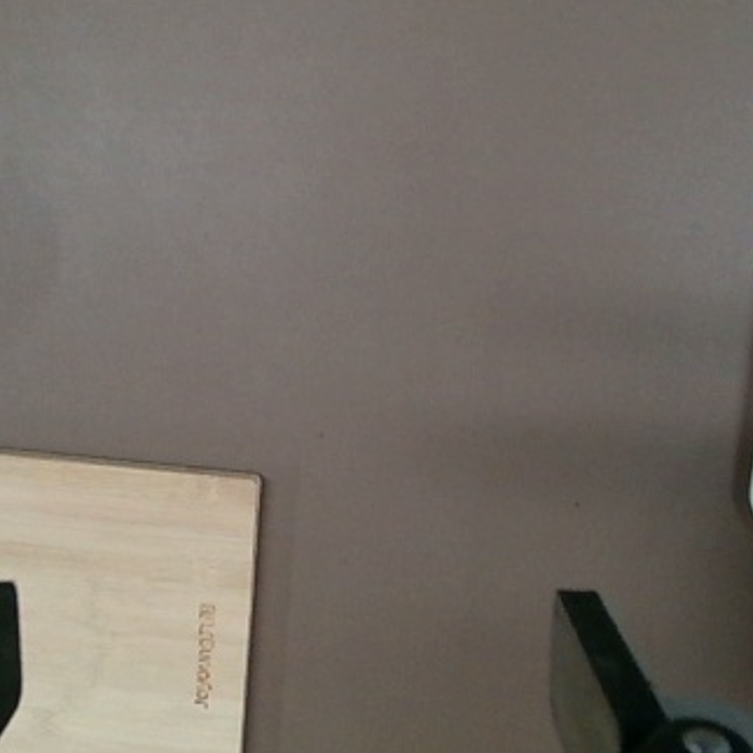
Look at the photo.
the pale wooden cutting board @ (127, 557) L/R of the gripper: left
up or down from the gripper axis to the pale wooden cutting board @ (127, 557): down
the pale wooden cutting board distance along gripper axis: 15.9 in
